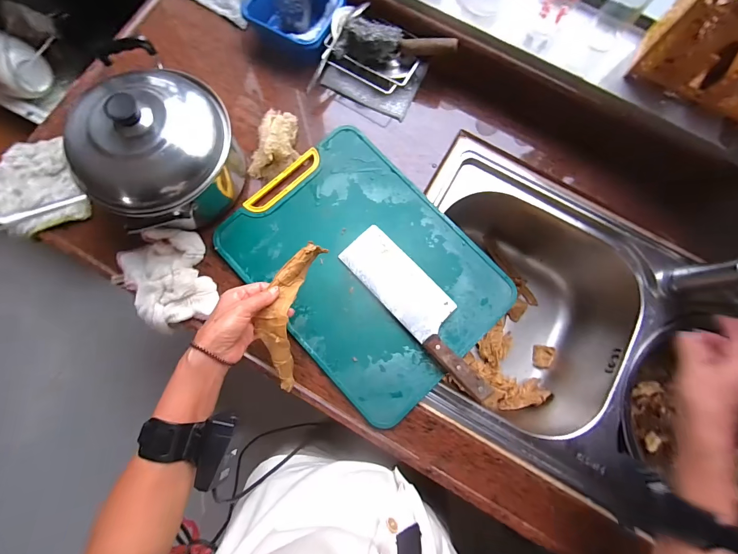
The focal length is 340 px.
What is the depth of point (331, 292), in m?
0.518
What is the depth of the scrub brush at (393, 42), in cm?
54.4
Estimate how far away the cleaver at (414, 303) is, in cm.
50.4
